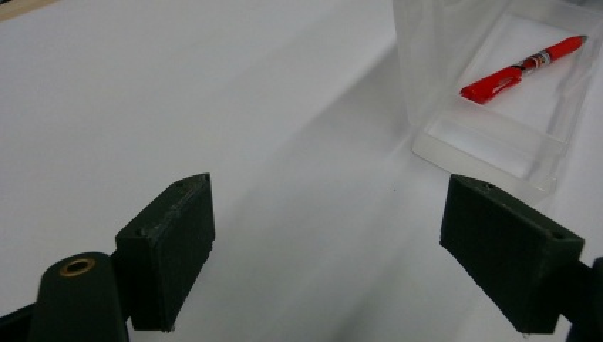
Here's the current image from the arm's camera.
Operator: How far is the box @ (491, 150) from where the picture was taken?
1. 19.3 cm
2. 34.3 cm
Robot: 1
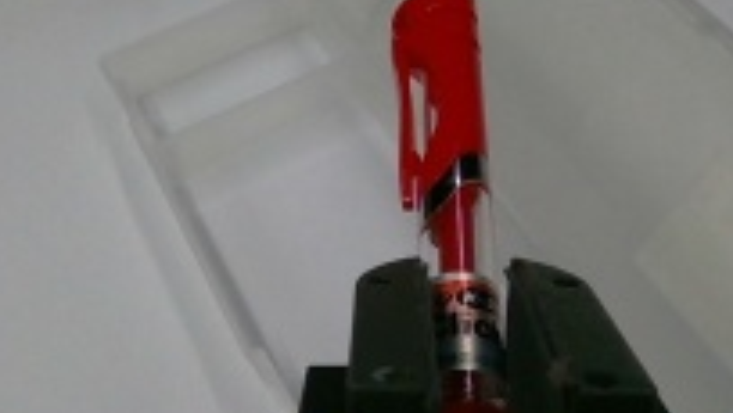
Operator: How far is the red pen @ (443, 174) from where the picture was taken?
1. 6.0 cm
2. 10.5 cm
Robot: 2
